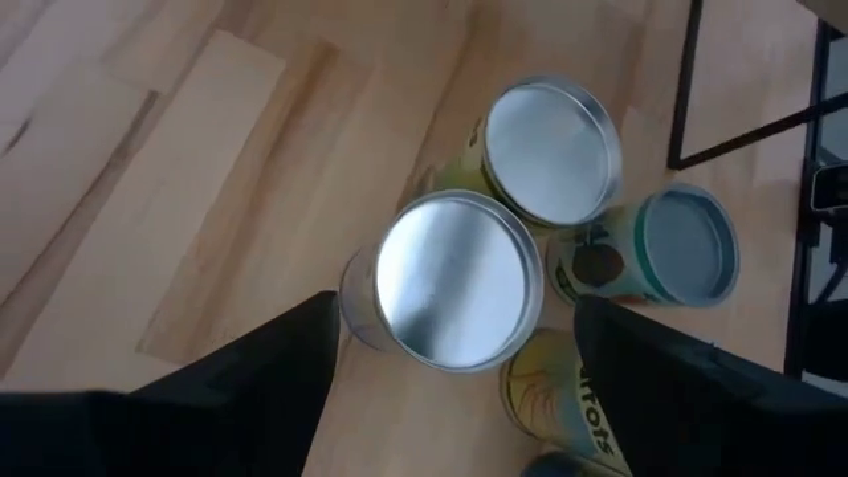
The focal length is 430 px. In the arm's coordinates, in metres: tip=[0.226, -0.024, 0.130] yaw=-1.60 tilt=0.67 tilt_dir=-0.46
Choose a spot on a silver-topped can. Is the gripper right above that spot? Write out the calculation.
Silver-topped can: pixel (455, 277)
Spot straight below the gripper: (415, 327)
Error right in the picture: about 0.015 m
Error up in the picture: about 0.018 m
Picture right, in the arm's axes = (cos(yaw), sin(yaw)) = (cos(-1.60), sin(-1.60)) = (-0.029, -1.000)
Picture up, in the arm's axes = (-sin(yaw), cos(yaw)) = (1.000, -0.029)
Move = error right * picture right + error up * picture up = 0.015 * (-0.029, -1.000) + 0.018 * (1.000, -0.029) = (0.018, -0.016) m
Target = tip + move = (0.226, -0.024) + (0.018, -0.016) = (0.244, -0.040) m
Distance to move = sqrt(0.018^2 + (-0.016)^2) = 0.024 m
Lined up (within 0.02 m)? 0.024 >= 0.02, so no
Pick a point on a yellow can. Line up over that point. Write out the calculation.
Yellow can: pixel (563, 396)
Spot straight below the gripper: (415, 327)
Error right in the picture: about 0.087 m
Error up in the picture: about -0.029 m
Picture right, in the arm's axes = (cos(yaw), sin(yaw)) = (cos(-1.60), sin(-1.60)) = (-0.029, -1.000)
Picture up, in the arm's axes = (-sin(yaw), cos(yaw)) = (1.000, -0.029)
Move = error right * picture right + error up * picture up = 0.087 * (-0.029, -1.000) + (-0.029) * (1.000, -0.029) = (-0.032, -0.086) m
Target = tip + move = (0.226, -0.024) + (-0.032, -0.086) = (0.194, -0.110) m
Distance to move = sqrt((-0.032)^2 + (-0.086)^2) = 0.092 m
Lined up before the move (within 0.02 m)? 0.092 >= 0.02, so no
